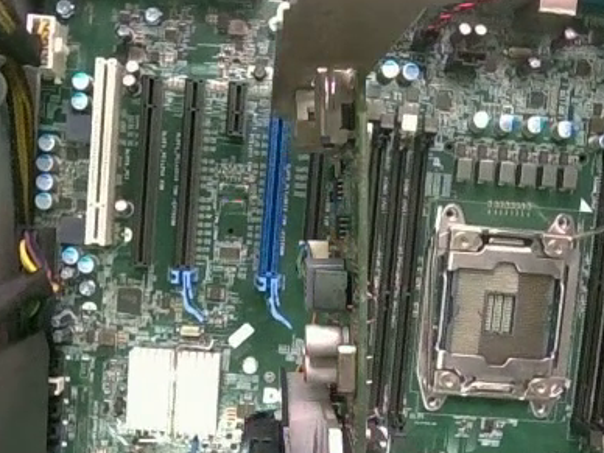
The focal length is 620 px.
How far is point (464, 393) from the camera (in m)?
0.302
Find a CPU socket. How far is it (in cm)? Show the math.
Pixel: (498, 302)
Edges: (491, 397), (505, 228)
Apparent size = sqrt((505 - 491)**2 + (397 - 228)**2) = 170 px
True size ~ 8.4 cm
Distance from the camera = focal length * true size / apparent size = 620 * 8.4 / 170 = 30.6 cm
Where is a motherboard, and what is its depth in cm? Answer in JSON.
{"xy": [525, 128], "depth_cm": 29.2}
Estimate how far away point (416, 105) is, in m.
0.293
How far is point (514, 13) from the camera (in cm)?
28.3
